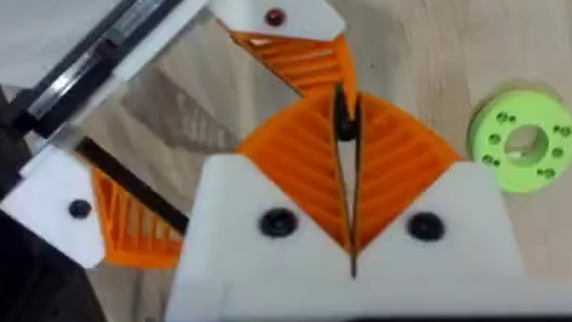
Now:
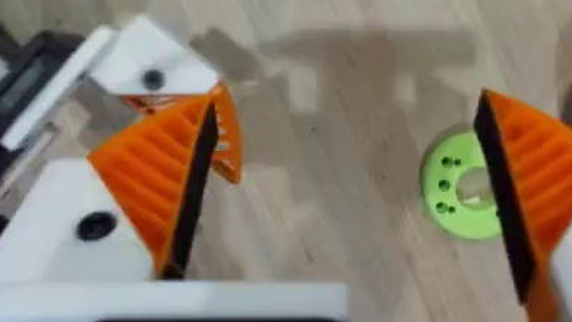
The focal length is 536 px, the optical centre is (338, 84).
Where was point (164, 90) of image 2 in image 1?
[283, 31]
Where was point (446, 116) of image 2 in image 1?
[505, 69]
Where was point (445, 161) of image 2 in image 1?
[500, 116]
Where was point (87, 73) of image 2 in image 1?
[208, 6]
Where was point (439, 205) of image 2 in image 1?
[485, 157]
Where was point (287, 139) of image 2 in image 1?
hidden
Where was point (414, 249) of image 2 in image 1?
hidden
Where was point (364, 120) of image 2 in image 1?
[424, 63]
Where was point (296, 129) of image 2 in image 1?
[352, 63]
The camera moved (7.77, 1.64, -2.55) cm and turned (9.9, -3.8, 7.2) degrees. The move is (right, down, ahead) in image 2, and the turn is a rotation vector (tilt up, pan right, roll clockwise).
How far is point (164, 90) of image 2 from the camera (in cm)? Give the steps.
Same point in image 1: (283, 31)
Lens distortion: small
With the camera's turn undone = (283, 31) rotated by (-9.9, 3.8, -7.2) degrees = (318, 129)
Parallax in x = 318 - 164 = 154 px
Pixels from centre = 318 - 338 = -20 px
Depth = (focal length · move right - pixels from centre · move ahead) / parallax = (536 · 7.77 - (-20) · (-2.55)) / 154 = (4164.72 - 51) / 154 = 4113.72 / 154 = 26.7 cm
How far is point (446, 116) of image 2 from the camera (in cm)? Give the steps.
Same point in image 1: (505, 69)
Lens distortion: small
With the camera's turn undone = (505, 69) rotated by (-9.9, 3.8, -7.2) degrees = (549, 139)
Parallax in x = 549 - 446 = 103 px
Pixels from centre = 549 - 338 = 211 px
Depth = (focal length · move right - pixels from centre · move ahead) / parallax = (536 · 7.77 - 211 · (-2.55)) / 103 = (4164.72 - (-538.05)) / 103 = 4702.77 / 103 = 45.7 cm
